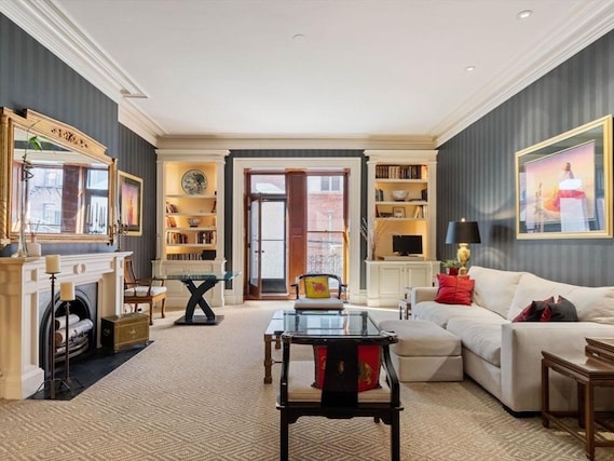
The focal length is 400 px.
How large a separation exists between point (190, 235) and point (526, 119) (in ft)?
18.2

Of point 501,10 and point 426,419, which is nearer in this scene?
point 426,419

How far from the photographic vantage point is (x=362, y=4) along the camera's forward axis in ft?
10.0

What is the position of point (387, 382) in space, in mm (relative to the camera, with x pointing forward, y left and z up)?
(2076, -422, -795)

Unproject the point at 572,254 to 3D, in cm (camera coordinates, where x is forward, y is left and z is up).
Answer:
(353, -234, -21)

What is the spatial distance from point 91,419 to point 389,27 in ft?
12.3

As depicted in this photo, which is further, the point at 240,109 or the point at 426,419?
the point at 240,109

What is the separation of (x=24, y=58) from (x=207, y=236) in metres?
4.30

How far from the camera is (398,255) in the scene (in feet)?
23.2

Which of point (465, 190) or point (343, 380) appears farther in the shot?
point (465, 190)

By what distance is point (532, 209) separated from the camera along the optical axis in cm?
409

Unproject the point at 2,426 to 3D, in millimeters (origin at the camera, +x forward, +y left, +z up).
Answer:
(2476, 1919, -1238)

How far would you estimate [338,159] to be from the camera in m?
7.05

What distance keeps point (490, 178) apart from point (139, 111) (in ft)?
15.8

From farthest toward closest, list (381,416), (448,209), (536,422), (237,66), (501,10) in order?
(448,209), (237,66), (501,10), (536,422), (381,416)

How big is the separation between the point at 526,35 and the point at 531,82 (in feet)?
2.42

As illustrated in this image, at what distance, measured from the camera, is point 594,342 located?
2.28m

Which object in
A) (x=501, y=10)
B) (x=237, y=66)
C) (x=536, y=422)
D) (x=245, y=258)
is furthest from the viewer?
(x=245, y=258)

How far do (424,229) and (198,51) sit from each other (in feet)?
16.7

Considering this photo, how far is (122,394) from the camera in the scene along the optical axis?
3.03 m

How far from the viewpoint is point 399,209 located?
733 centimetres

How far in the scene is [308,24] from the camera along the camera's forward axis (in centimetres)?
334

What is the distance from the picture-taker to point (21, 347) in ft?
9.48
